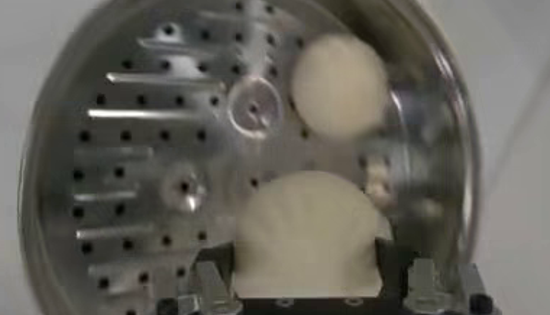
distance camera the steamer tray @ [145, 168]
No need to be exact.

Around 0.31 m.

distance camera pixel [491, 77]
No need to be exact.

Around 0.65 m.

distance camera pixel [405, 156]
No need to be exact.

Around 0.39 m.

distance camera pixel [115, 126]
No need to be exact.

Around 0.30 m.

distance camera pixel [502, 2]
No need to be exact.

Around 0.66 m.

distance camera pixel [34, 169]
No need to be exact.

Around 0.22 m.

